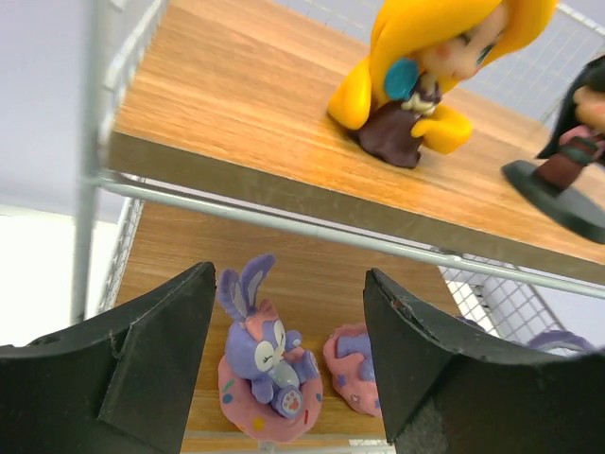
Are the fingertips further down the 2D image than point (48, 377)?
No.
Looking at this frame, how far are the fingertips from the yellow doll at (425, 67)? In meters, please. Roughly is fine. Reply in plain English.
The fingertips are 0.09 m from the yellow doll at (425, 67).
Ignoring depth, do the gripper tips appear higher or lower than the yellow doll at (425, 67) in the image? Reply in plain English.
The gripper tips are lower in the image.
